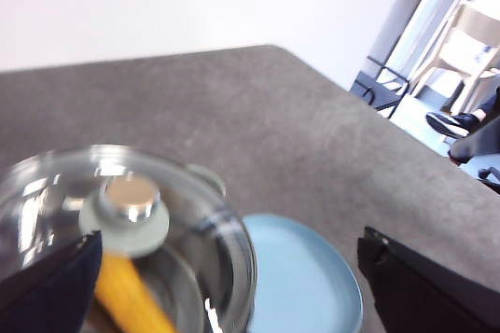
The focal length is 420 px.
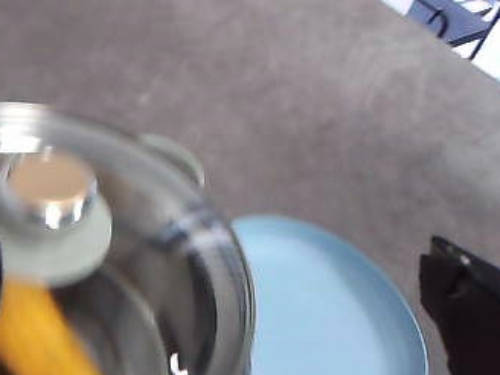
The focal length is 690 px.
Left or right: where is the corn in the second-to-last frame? left
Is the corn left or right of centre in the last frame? left
